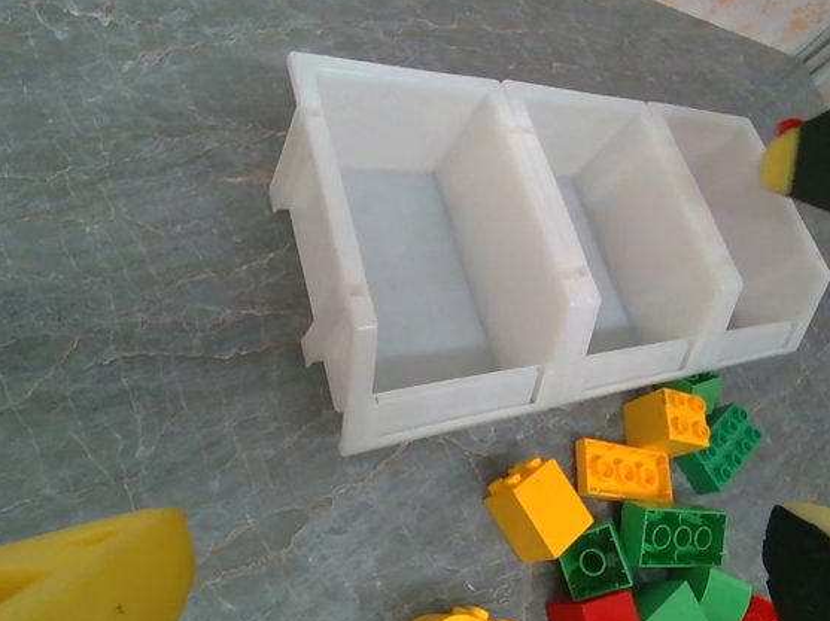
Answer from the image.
how wide would u say the small orange-yellow rectangular plastic brick at pixel (535,504) is
[centimeters] No need to be exact. Tell me briefly. -> 4 centimetres, roughly.
Which of the green lego at pixel (710,466) or the green brick at pixel (595,566) is the shorter distance from the camera? Answer in a sentence. -> That would be the green brick.
